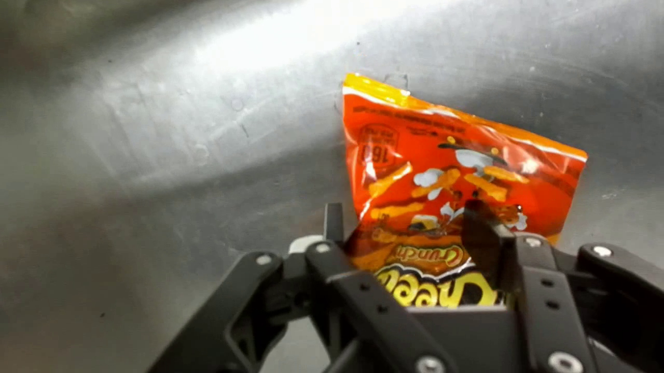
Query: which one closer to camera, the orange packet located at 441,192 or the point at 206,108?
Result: orange packet located at 441,192
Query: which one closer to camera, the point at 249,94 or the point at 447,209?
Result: point at 447,209
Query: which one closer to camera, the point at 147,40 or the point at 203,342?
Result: point at 203,342
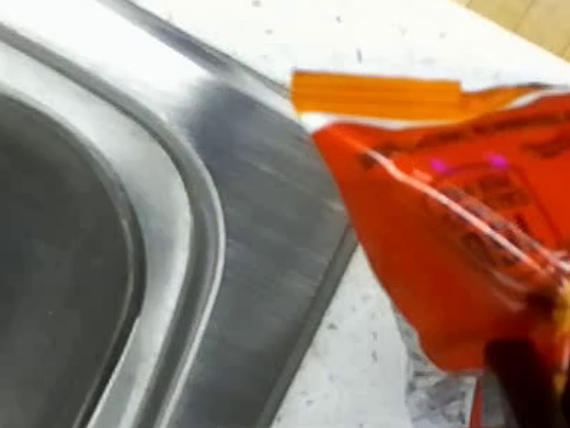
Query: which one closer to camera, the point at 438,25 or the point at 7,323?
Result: point at 438,25
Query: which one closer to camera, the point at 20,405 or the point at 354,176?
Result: point at 354,176
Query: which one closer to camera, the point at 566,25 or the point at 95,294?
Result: point at 95,294
